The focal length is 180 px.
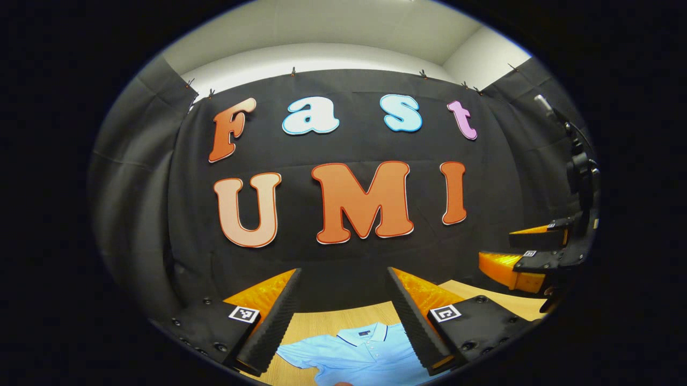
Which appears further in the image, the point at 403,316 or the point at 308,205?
the point at 308,205

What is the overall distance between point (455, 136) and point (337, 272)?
910 mm

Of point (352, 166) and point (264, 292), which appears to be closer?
point (264, 292)

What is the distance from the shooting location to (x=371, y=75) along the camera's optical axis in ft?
2.21

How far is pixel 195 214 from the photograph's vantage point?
0.59m

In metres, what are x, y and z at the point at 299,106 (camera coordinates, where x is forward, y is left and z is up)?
(0.644, 0.194, 0.456)

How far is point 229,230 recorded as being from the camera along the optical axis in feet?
1.92

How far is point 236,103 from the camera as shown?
0.65 meters

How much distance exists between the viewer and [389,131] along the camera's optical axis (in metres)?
0.65

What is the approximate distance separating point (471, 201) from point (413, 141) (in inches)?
17.63

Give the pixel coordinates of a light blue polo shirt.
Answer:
(358,355)

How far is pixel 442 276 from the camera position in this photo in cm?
66.3

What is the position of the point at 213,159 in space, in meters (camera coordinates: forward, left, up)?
(0.615, 0.601, 0.199)

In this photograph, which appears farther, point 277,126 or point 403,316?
point 277,126

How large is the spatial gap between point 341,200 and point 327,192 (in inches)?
2.46

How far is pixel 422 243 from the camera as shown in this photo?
0.64m

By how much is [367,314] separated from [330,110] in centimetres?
99.5

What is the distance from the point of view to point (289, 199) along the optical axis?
60.6 centimetres
